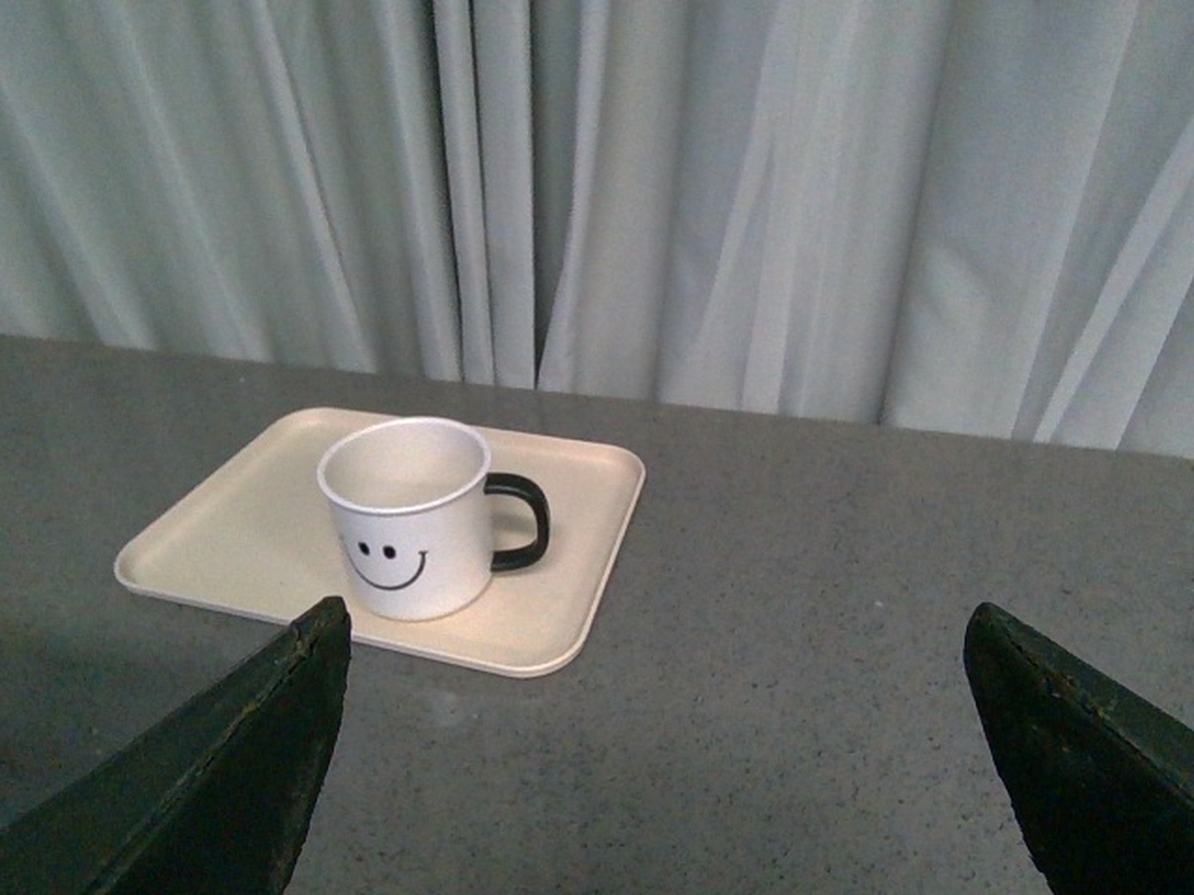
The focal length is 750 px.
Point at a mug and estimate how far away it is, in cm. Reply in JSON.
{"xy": [403, 483], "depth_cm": 46.9}
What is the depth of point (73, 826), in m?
0.061
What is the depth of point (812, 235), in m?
0.549
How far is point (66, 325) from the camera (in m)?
0.818
